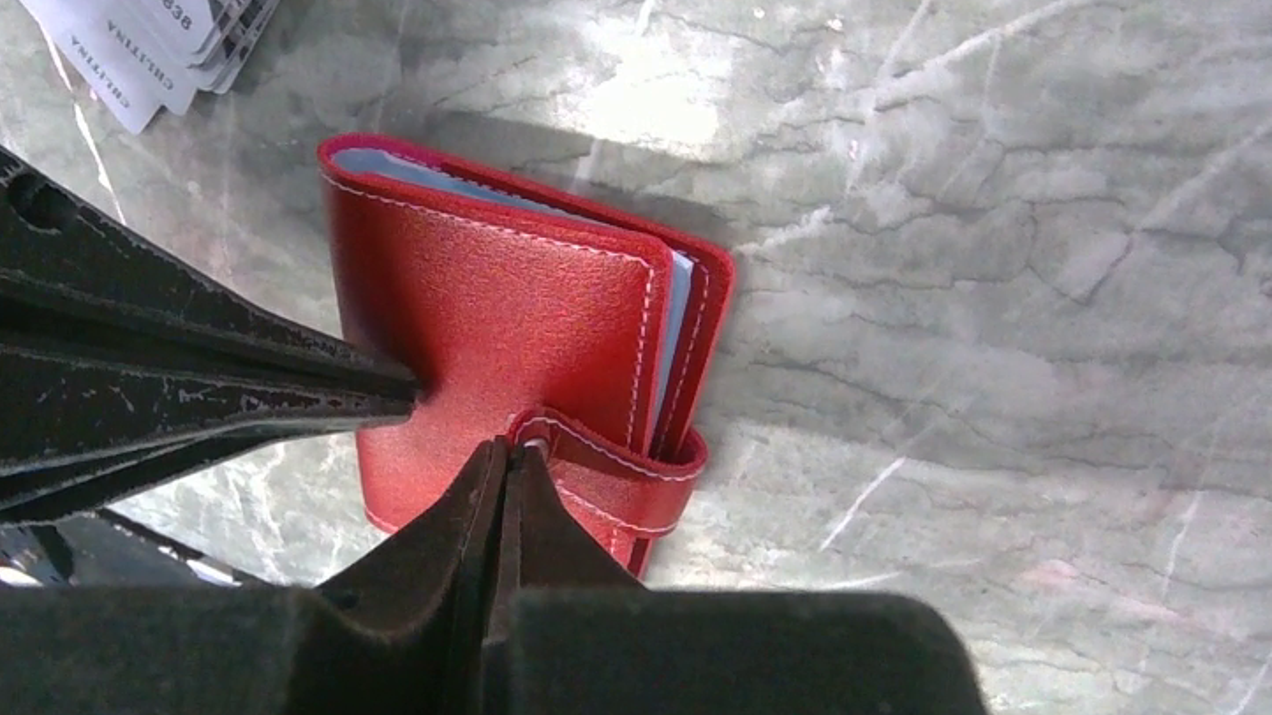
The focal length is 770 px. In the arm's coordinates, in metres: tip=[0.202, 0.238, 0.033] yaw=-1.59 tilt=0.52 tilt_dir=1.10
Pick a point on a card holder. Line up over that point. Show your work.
Card holder: pixel (543, 302)
Spot straight below the gripper: (533, 425)
Gap right in the image: about 0.002 m
Gap up in the image: about 0.030 m
Image right, in the arm's axes = (cos(yaw), sin(yaw)) = (cos(-1.59), sin(-1.59)) = (-0.019, -1.000)
Image up, in the arm's axes = (-sin(yaw), cos(yaw)) = (1.000, -0.019)
Move = gap right * image right + gap up * image up = 0.002 * (-0.019, -1.000) + 0.030 * (1.000, -0.019) = (0.030, -0.003) m
New position = tip + move = (0.202, 0.238) + (0.030, -0.003) = (0.232, 0.235) m
Length of the move = sqrt(0.030^2 + (-0.003)^2) = 0.030 m
Lined up before moving (within 0.02 m)? 0.030 >= 0.02, so no
